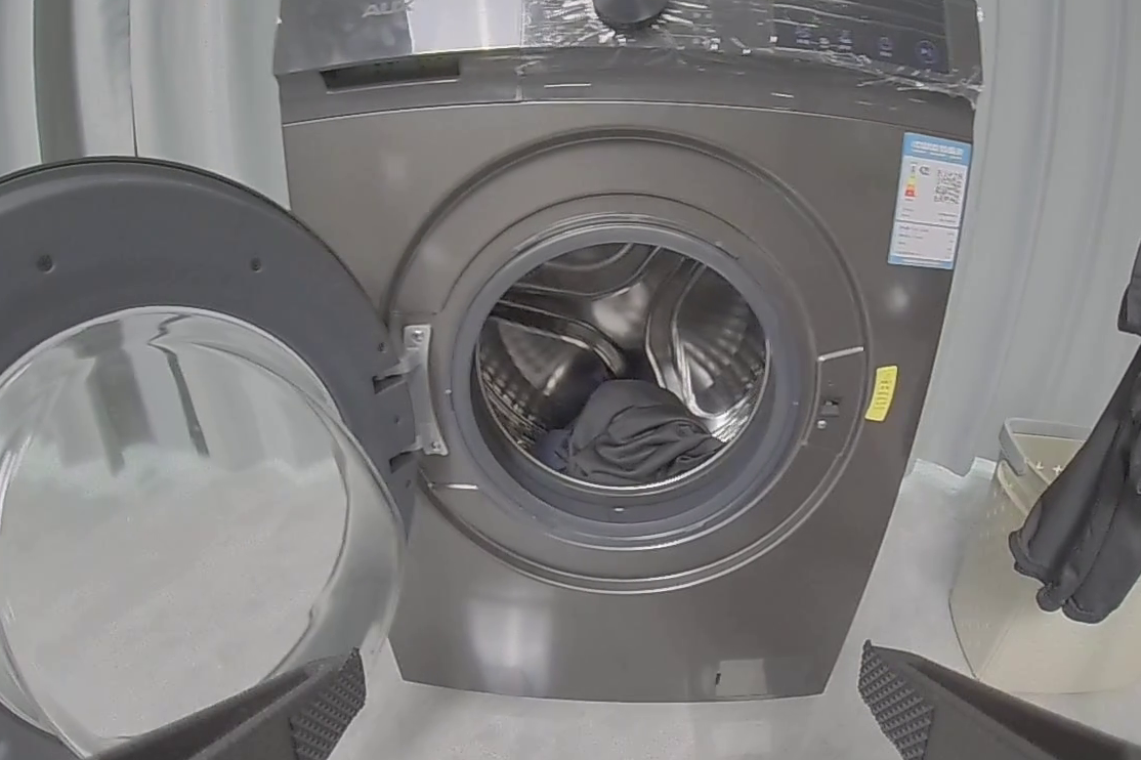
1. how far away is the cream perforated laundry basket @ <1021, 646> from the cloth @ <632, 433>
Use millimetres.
655 millimetres
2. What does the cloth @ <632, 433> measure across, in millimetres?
152 millimetres
